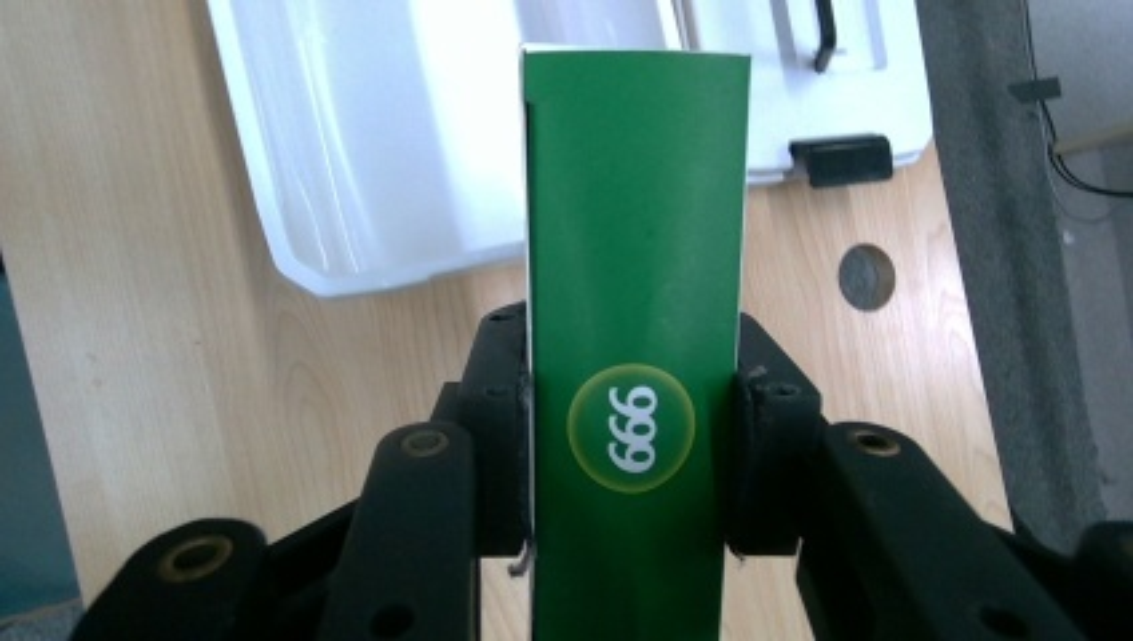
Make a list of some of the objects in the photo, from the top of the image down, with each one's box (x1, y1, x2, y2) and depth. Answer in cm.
white plastic tray: [208, 0, 679, 296], 34.2 cm
white plastic tray: [676, 0, 933, 184], 39.2 cm

